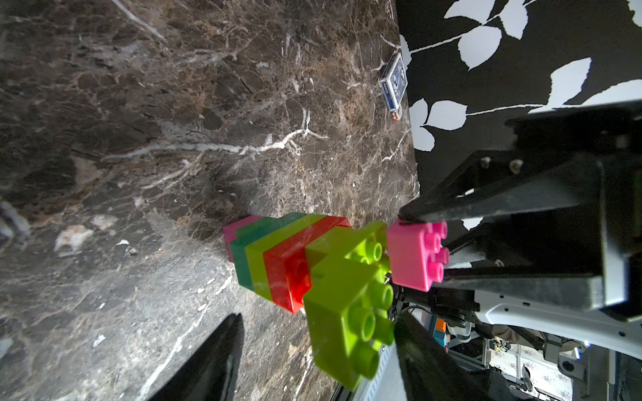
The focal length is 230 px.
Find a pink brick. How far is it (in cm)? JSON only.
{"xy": [418, 255], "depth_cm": 11.7}
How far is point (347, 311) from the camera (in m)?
0.083
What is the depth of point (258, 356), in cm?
22.3
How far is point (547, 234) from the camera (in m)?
0.126
